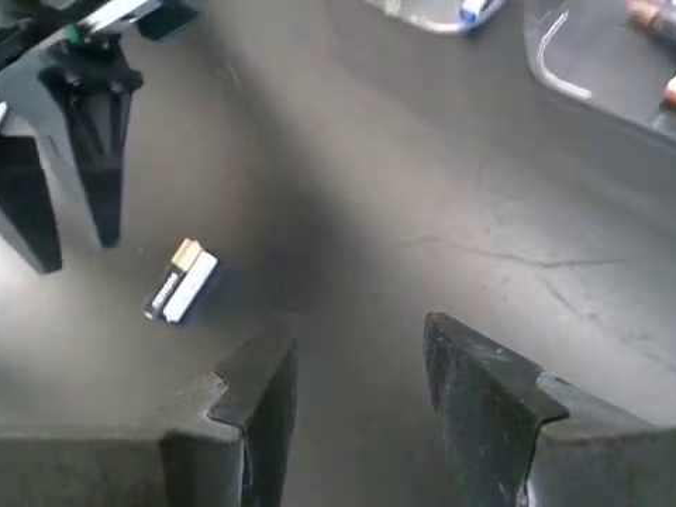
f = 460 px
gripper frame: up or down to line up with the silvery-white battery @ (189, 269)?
down

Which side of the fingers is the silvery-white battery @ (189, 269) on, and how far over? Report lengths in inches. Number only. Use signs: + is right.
-3.1

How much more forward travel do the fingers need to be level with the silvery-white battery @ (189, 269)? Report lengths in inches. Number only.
5.7

